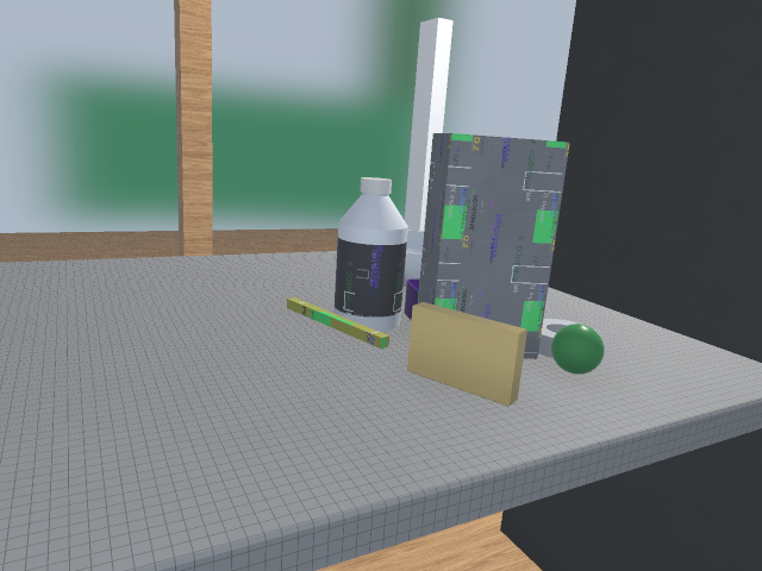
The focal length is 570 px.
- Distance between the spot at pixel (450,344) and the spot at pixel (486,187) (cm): 13.3
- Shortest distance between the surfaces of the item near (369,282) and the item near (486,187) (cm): 2.2
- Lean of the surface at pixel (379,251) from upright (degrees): 0
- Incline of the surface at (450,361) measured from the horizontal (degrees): 90
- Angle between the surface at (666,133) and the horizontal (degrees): 90
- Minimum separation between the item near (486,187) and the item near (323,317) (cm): 3.2
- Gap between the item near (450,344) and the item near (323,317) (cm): 4.6
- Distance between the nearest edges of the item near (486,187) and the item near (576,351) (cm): 1.4
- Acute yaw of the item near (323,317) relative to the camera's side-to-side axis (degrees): 45
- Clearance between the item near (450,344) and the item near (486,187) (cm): 2.4
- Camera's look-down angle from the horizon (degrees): 15
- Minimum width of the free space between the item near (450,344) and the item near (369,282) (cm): 8.8
